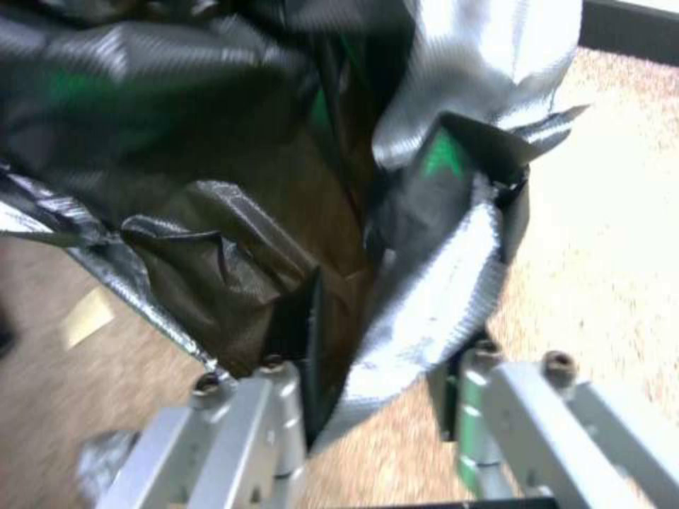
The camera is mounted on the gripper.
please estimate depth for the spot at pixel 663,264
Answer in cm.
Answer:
Around 36.8 cm.
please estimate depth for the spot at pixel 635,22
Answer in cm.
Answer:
Around 45.1 cm.
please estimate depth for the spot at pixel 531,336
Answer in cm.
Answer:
Around 33.9 cm.
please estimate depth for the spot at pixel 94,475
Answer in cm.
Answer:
Around 28.0 cm.
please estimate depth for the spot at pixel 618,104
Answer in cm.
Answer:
Around 43.6 cm.
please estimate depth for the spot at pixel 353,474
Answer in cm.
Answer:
Around 29.0 cm.
